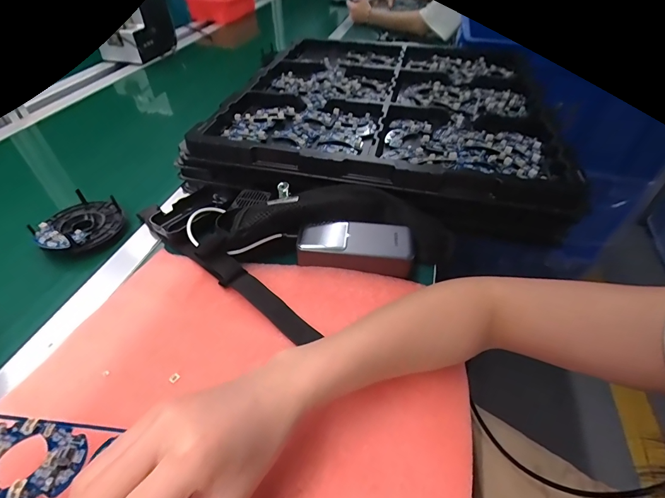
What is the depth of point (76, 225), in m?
0.456
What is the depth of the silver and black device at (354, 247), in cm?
41.5
